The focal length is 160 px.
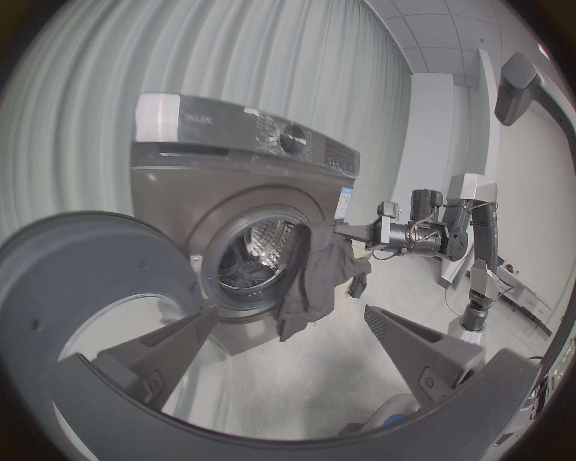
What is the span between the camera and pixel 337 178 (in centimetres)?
43.6

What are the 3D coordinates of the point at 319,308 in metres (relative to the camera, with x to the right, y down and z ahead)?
(0.064, 0.160, 0.293)

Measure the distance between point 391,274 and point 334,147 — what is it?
1511mm

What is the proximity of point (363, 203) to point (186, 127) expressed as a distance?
185.7 cm

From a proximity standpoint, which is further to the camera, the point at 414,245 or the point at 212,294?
the point at 212,294

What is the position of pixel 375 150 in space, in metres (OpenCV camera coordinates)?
(0.945, -0.865, 1.435)

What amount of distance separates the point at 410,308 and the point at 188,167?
150.9 centimetres

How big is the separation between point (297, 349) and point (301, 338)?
0.071 meters

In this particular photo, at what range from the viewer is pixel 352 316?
2.785 feet

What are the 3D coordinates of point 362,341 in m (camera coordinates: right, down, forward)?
(0.405, 0.606, 0.680)

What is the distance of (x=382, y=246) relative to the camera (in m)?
0.269

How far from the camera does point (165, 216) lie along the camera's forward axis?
234mm

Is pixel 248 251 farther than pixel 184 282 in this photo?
Yes

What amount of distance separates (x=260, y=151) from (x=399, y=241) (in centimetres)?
32.2

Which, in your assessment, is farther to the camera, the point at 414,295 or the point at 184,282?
the point at 414,295

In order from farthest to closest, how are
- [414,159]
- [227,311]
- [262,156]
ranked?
[414,159] > [227,311] > [262,156]

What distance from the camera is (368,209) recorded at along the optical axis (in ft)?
6.070

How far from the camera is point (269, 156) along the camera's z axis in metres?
0.293

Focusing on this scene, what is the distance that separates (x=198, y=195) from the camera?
254mm

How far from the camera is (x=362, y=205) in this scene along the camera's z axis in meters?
1.709

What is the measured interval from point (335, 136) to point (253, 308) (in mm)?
1238

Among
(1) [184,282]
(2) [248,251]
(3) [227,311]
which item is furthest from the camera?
(2) [248,251]

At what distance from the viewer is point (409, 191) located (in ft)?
6.386
